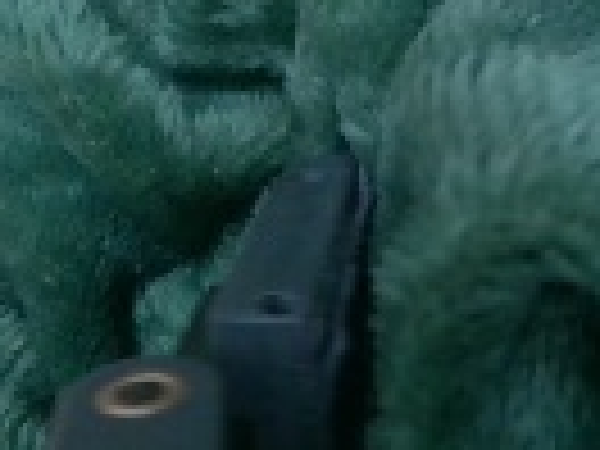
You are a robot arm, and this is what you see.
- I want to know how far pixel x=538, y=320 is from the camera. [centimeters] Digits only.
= 6.8
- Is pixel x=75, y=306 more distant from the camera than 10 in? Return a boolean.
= False
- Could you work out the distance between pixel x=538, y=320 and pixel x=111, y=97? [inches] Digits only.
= 2.3
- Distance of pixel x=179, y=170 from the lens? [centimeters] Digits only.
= 10.8
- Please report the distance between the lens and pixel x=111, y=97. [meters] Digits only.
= 0.108
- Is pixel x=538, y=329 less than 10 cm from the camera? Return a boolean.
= True
